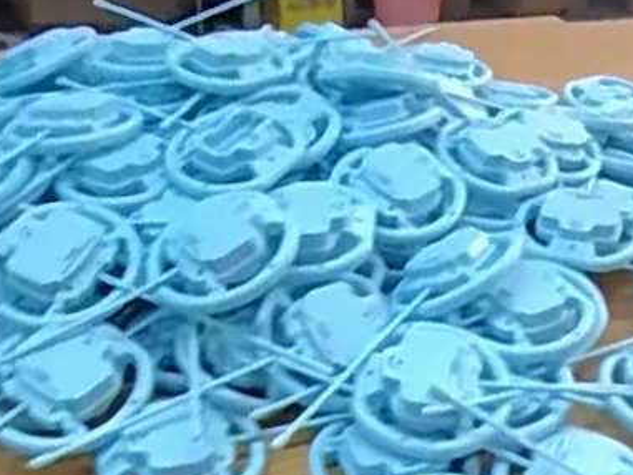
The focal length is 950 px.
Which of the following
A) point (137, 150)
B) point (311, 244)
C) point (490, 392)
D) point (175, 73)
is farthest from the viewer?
point (175, 73)

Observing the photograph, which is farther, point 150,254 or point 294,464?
point 150,254

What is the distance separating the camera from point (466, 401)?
0.57m

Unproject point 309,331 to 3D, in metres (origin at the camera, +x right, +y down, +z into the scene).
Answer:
(-0.003, 0.063, 0.637)

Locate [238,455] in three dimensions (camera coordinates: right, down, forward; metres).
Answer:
(-0.048, 0.139, 0.610)

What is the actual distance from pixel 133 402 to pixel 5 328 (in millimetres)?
125

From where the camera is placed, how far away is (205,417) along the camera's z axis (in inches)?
23.92

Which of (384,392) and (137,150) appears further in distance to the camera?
(137,150)

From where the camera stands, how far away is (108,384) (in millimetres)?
619

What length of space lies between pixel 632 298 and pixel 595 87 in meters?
0.41

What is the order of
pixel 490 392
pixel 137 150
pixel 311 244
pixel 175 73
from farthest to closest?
pixel 175 73
pixel 137 150
pixel 311 244
pixel 490 392

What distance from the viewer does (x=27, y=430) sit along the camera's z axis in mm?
601

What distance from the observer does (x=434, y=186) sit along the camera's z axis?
2.442 feet

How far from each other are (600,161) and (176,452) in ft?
1.61

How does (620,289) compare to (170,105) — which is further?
(170,105)

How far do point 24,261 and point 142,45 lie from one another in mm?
296

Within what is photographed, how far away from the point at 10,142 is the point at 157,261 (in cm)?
18.4

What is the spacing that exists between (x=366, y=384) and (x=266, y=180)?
0.669ft

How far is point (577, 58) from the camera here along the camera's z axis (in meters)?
1.43

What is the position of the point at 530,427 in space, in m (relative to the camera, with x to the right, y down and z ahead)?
(0.138, 0.122, 0.594)

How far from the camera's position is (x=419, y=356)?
60.1 centimetres

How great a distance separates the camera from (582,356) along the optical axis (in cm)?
66.1

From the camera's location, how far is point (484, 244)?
2.194 ft
